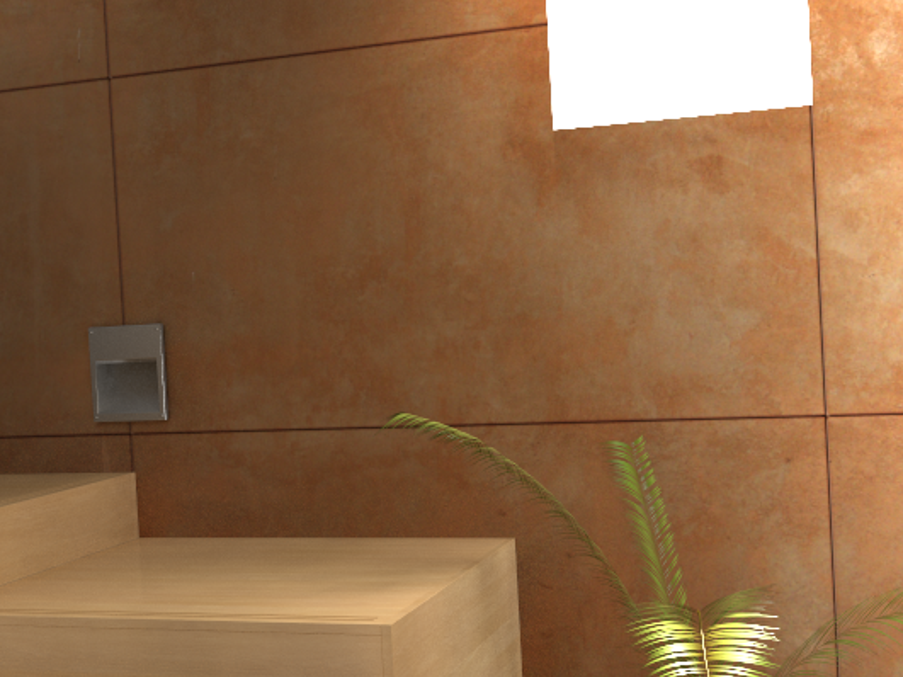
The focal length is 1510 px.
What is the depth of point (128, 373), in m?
4.10
